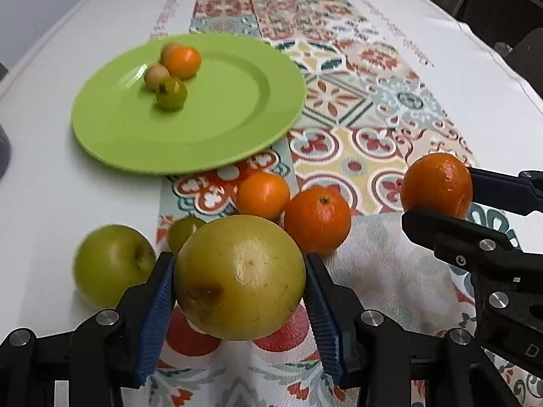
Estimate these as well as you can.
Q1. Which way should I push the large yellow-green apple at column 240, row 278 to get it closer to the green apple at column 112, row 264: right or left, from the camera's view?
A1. Left.

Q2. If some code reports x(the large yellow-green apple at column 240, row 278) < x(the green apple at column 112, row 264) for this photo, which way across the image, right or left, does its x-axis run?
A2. Left.

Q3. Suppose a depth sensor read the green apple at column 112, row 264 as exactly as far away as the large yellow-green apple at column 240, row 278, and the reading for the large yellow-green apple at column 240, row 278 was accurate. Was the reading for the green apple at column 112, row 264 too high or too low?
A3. Too low.

